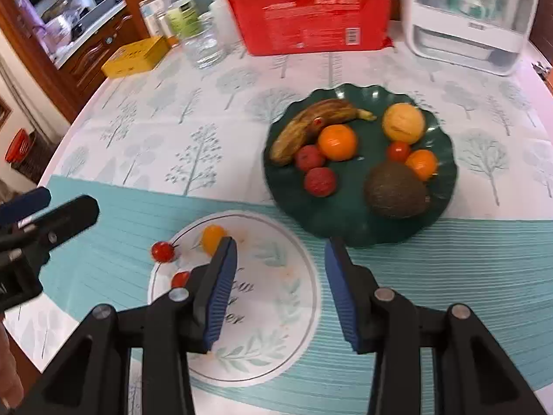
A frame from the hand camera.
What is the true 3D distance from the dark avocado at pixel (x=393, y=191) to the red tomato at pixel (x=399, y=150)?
8 cm or so.
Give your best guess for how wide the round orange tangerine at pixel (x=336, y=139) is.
About 5 cm across.
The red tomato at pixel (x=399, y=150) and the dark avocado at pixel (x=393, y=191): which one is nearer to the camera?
The dark avocado, by the look of it.
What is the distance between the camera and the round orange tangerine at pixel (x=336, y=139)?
Estimated at 30 cm.
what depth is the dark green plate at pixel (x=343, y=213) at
Around 29 cm.
